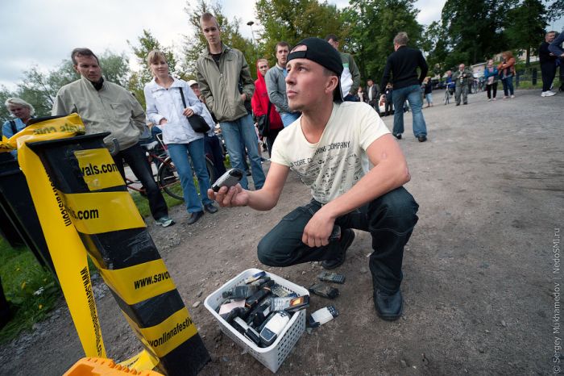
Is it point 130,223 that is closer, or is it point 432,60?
point 130,223

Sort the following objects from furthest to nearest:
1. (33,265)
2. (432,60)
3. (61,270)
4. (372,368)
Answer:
(432,60)
(33,265)
(372,368)
(61,270)

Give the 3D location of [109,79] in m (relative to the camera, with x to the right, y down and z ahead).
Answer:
(-22.39, -14.10, 31.61)

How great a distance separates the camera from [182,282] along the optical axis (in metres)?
2.59

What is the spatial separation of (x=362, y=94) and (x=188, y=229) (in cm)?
1676

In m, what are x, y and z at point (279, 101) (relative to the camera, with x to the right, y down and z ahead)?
(-0.03, -1.49, 4.18)

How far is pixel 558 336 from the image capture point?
137 centimetres

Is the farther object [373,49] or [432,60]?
[432,60]

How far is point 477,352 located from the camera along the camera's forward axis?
4.52 ft

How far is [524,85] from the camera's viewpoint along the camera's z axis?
560 inches

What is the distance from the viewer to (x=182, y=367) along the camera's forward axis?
1.46 m

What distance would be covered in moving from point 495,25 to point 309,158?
181ft

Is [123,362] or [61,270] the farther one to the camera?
[123,362]

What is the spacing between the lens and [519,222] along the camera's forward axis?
7.66 feet

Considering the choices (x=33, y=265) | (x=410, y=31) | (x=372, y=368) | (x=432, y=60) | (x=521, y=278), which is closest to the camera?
(x=372, y=368)

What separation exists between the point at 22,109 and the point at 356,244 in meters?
6.36

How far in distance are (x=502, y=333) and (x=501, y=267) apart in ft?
2.14

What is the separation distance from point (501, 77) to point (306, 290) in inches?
551

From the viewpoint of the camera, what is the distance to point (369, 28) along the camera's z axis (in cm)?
3316

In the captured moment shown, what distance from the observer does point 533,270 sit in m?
1.81

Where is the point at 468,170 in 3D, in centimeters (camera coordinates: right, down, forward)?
(278, -26, 362)

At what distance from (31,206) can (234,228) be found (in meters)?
2.19

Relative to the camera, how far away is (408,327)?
158 cm
